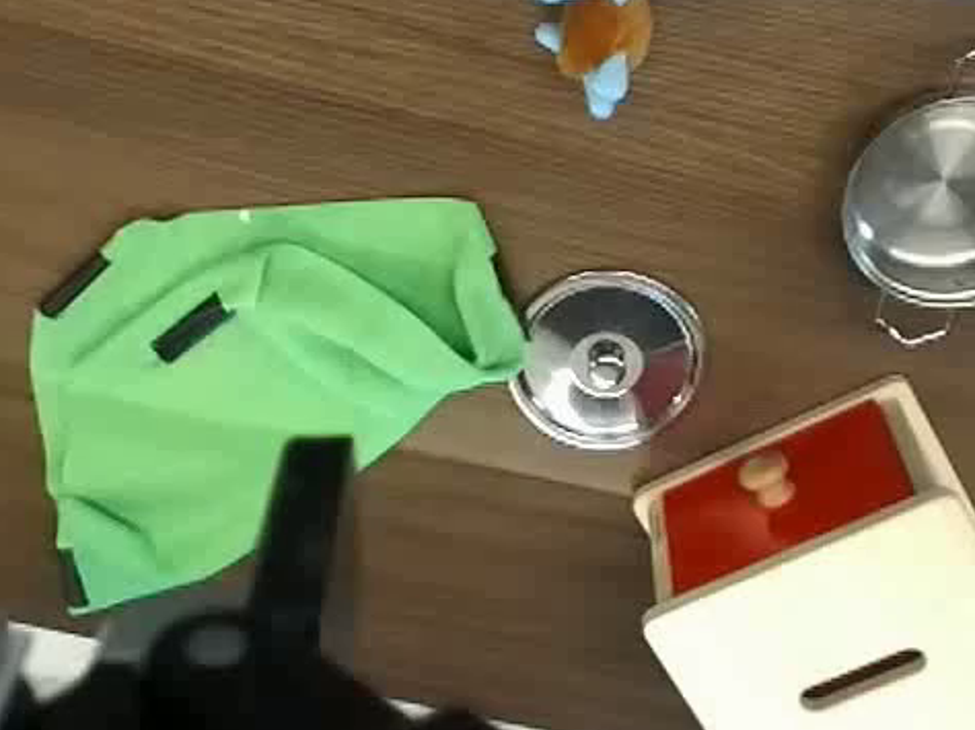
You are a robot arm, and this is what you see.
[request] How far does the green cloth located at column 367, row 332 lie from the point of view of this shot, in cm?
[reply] Around 68.1cm.
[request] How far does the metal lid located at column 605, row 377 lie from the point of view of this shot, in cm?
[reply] Around 71.0cm.
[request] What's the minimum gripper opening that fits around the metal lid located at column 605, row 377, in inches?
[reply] Around 3.2in.
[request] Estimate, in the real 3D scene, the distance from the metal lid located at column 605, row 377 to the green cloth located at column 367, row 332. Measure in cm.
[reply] Around 11.5cm.
